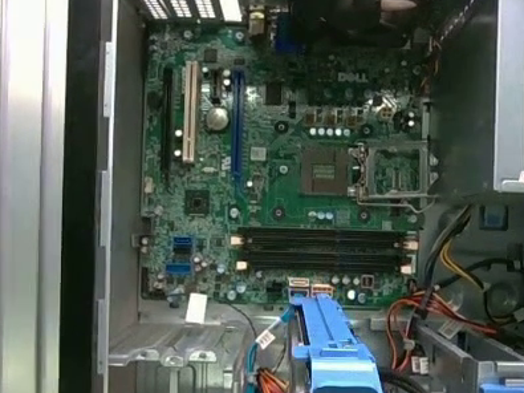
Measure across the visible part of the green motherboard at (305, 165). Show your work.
Physical size: about 24.4 cm
Endpoints: (144, 160), (428, 169)
Apparent size = sqrt((428 - 144)^2 + (169 - 160)^2) = 284 px
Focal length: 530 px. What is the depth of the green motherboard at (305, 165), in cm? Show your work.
Distance from the camera = focal length * physical size / apparent size = 530 * 24.4 / 284 = 45.5 cm
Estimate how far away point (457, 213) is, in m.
0.467
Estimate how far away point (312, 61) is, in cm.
46.0
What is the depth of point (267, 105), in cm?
45.8
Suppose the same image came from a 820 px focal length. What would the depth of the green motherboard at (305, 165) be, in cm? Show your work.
Distance from the camera = focal length * physical size / apparent size = 820 * 24.4 / 284 = 70.5 cm
